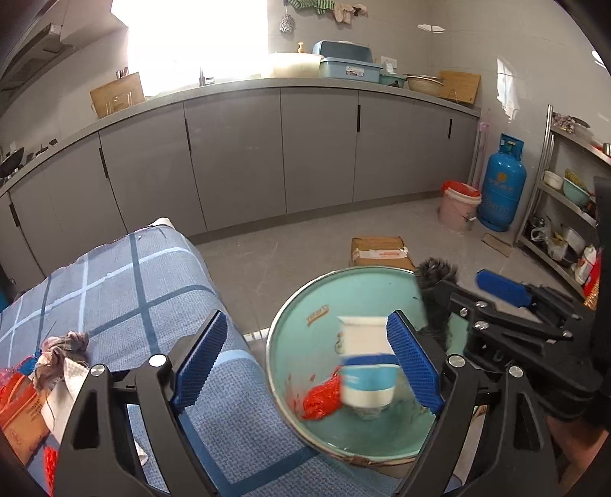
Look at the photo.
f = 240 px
* **the blue checked cloth located at (126,290) distance to camera:** 23 cm
* **the blue gas cylinder located at (501,183) camera depth:** 106 cm
* **depth to the spot at pixel (227,270):** 102 cm
